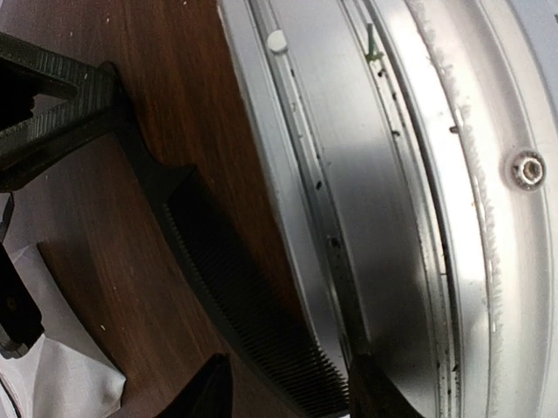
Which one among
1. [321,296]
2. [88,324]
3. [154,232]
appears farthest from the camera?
[88,324]

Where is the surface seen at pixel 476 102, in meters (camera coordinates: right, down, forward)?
(0.050, -0.030, 0.062)

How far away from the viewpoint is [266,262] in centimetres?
10.1

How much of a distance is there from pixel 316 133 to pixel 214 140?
3.8cm

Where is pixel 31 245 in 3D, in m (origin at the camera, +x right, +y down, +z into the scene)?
(-0.237, 0.025, 0.202)

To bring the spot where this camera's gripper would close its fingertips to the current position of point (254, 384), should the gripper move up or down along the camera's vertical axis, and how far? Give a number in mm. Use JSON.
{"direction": "down", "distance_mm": 20}

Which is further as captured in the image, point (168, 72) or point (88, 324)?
point (88, 324)

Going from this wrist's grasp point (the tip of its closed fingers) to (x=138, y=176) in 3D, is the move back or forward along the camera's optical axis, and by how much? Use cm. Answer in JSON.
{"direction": "forward", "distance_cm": 2.7}

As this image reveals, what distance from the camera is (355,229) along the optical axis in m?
0.084

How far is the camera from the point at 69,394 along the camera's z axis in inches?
5.24

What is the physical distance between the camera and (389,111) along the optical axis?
74 millimetres

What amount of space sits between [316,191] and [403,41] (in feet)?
0.170

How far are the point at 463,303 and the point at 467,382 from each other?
0.031 m

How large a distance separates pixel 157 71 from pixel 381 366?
145 millimetres

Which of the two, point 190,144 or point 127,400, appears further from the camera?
point 127,400

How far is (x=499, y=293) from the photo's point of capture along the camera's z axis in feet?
0.220

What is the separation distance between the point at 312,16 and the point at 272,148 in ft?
0.149

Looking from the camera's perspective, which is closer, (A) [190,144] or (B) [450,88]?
(B) [450,88]

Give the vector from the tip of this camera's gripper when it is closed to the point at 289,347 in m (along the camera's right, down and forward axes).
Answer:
(0.000, -0.006, 0.007)

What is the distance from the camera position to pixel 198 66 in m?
0.099

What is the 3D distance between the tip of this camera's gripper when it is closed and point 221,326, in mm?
33

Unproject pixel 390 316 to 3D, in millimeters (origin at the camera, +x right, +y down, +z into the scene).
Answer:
(32, 31, 84)

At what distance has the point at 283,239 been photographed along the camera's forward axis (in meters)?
0.096

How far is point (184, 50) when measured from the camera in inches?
3.95

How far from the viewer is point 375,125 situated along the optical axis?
0.252 ft

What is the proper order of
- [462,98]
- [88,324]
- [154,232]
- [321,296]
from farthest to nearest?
1. [88,324]
2. [154,232]
3. [321,296]
4. [462,98]

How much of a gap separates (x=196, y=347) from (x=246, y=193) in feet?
0.260
